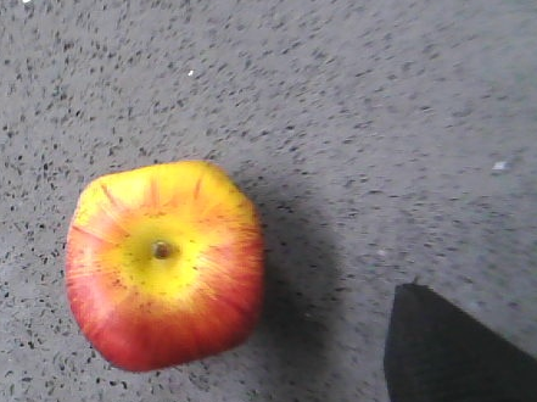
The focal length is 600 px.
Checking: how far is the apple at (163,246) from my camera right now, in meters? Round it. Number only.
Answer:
0.18
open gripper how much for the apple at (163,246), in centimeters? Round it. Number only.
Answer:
6
